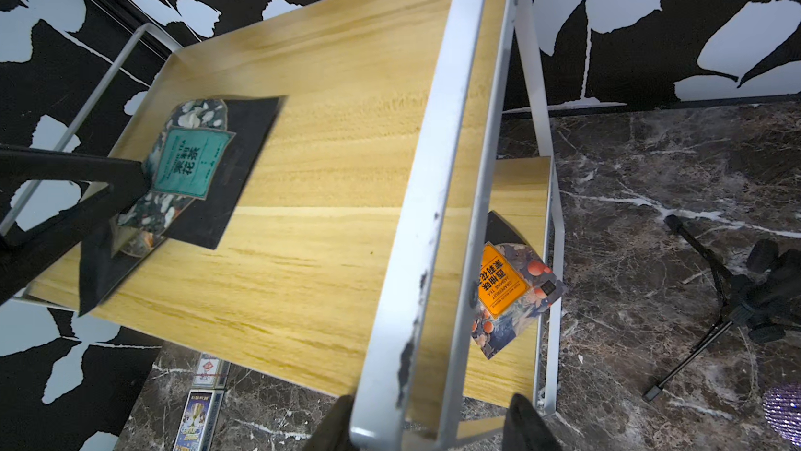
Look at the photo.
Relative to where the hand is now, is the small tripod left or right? Right.
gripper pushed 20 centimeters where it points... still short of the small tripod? Nope.
